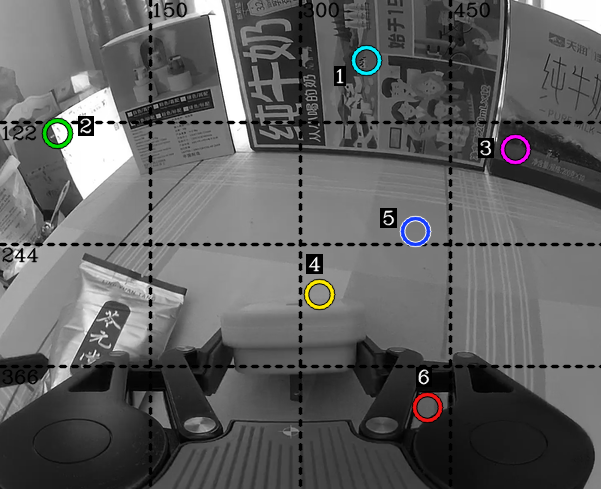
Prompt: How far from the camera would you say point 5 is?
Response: About 24.1 centimetres from the camera.

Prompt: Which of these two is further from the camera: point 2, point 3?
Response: Point 2 is more distant.

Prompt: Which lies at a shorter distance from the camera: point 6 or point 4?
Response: Point 6 sits closer.

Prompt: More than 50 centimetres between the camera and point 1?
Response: no

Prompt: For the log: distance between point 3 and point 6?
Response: It's about 27.8 centimetres.

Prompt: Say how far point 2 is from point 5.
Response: About 97.2 centimetres, straight-line.

